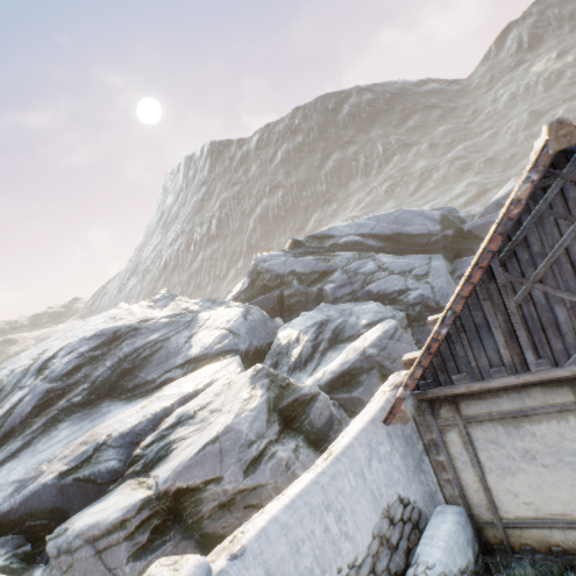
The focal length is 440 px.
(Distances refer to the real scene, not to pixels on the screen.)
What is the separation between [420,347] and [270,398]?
11887 mm

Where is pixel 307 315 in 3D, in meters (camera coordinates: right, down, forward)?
(0.78, 1.35, 20.69)

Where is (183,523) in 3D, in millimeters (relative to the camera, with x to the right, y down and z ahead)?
(-2198, 4908, 8632)

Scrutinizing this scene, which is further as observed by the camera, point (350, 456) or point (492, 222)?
point (492, 222)

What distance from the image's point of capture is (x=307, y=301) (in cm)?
2480

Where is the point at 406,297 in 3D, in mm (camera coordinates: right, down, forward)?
(5517, 537, 21707)

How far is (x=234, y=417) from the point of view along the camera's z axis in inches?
378

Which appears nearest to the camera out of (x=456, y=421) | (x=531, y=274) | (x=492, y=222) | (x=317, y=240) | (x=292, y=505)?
(x=292, y=505)

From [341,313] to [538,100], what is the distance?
251ft

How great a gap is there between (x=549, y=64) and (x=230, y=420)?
331ft

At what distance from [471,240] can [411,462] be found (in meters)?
20.8

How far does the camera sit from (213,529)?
28.3 ft

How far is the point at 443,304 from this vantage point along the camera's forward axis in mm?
21185

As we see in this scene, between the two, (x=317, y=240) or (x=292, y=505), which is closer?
(x=292, y=505)

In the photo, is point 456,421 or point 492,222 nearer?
point 456,421

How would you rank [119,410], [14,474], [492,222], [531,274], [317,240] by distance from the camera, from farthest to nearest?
1. [317,240]
2. [492,222]
3. [119,410]
4. [14,474]
5. [531,274]

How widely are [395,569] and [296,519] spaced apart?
2.26m

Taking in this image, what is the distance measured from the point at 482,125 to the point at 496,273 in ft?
290

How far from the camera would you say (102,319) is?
22.1 m

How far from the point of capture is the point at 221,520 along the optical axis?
28.2 ft

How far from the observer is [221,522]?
861cm

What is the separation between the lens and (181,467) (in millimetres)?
8740

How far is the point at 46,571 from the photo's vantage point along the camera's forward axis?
9.27 m
